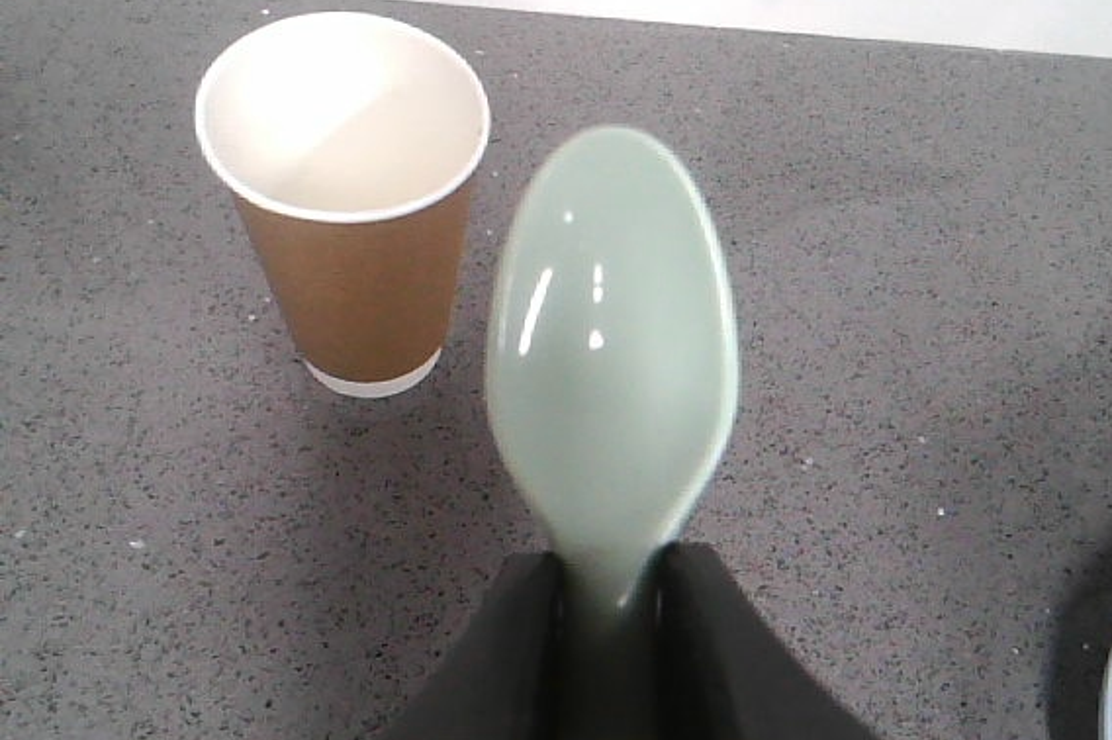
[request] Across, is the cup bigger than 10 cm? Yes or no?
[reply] no
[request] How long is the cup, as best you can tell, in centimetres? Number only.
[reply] 12.6
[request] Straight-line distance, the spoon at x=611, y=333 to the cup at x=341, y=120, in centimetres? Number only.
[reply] 25.0
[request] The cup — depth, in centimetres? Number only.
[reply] 34.3
